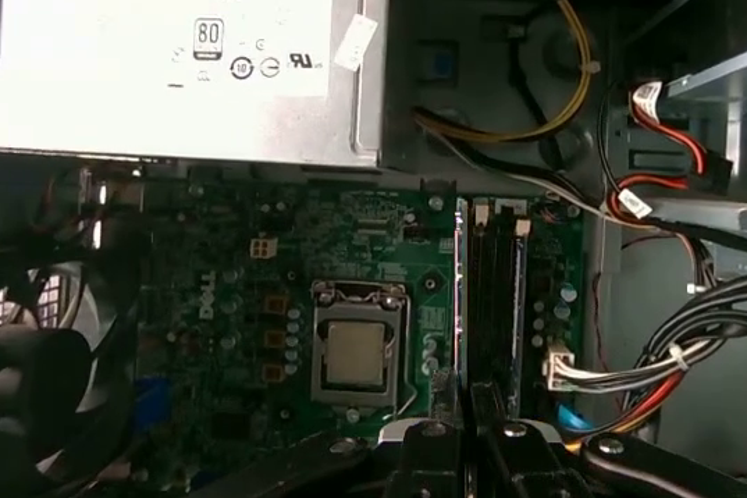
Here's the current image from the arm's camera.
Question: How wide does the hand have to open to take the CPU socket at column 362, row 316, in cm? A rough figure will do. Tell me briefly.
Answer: To grasp the CPU socket at column 362, row 316, the gripper must open about 5 cm.

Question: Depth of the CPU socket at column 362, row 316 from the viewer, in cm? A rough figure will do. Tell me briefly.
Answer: Measured from the camera, the CPU socket at column 362, row 316 is 29 cm away.

